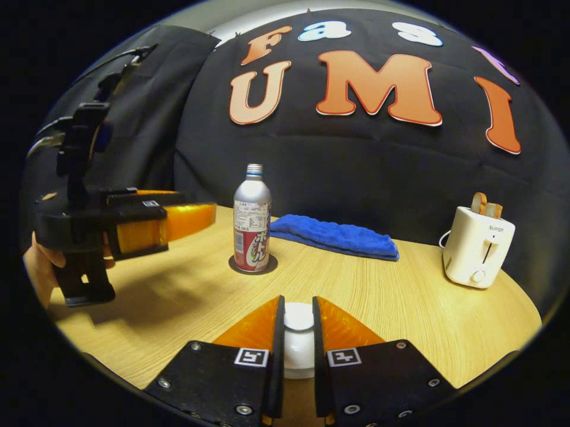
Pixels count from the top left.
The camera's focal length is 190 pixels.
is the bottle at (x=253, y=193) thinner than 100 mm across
yes
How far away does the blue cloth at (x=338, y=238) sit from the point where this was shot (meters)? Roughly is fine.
0.46 m
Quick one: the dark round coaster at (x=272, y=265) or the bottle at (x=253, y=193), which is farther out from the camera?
the dark round coaster
